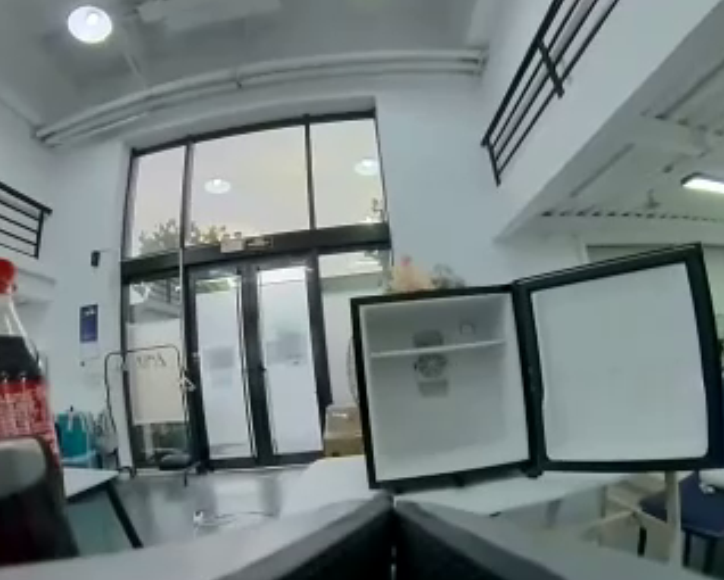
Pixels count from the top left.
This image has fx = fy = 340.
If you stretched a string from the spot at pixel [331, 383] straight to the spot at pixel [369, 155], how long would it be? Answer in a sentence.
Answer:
The estimated distance from the spot at pixel [369, 155] to the spot at pixel [331, 383] is 3.02 meters.
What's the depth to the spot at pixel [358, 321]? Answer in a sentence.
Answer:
Seen from the camera, the spot at pixel [358, 321] lies at a depth of 0.87 meters.
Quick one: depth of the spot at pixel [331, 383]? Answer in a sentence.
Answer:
The distance from the camera to the spot at pixel [331, 383] is 3.98 meters.
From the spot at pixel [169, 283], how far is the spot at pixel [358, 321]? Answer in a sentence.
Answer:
Measured in 3D, the distance from the spot at pixel [169, 283] to the spot at pixel [358, 321] is 4.41 meters.
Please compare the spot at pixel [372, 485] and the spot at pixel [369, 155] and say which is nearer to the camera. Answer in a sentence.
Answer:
Looking at the spot at pixel [372, 485] and the spot at pixel [369, 155], what sits nearer the lens is the spot at pixel [372, 485].
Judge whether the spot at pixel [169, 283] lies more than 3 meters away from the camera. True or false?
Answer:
True.
